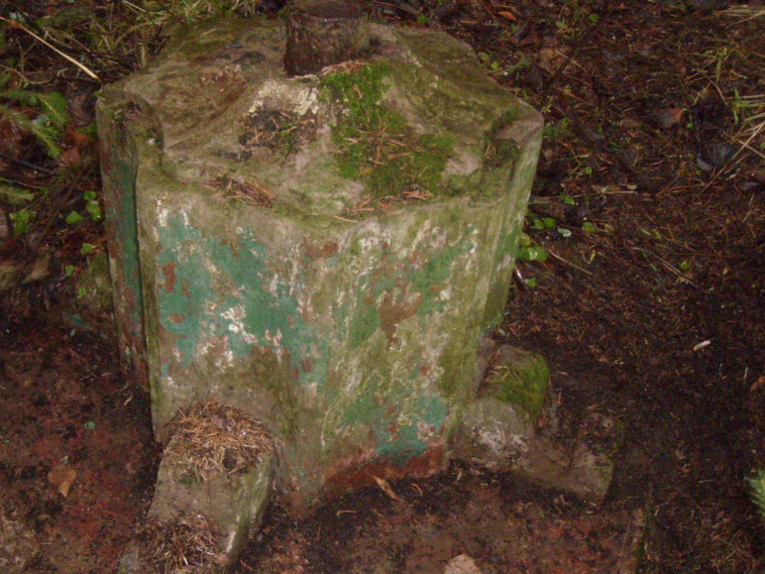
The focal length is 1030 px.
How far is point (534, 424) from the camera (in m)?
1.606
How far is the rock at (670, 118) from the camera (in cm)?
261.5
